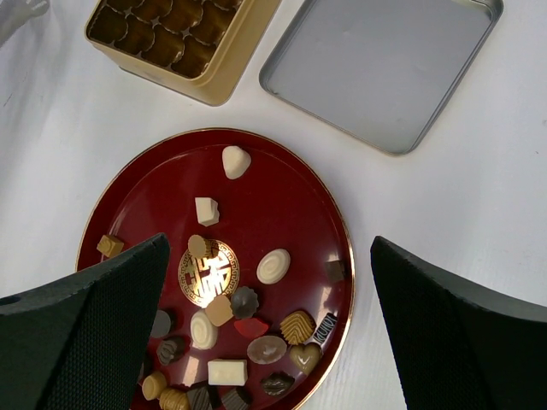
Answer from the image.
est. length of the chocolate (centimetres)	3.8
the chocolate measured width (centimetres)	2.6
depth to the lid (centimetres)	34.2
camera depth of the chocolate (centimetres)	32.2
est. distance the lid at pixel x=385, y=68 to the plate at pixel x=282, y=188 (centimetres)	16.2
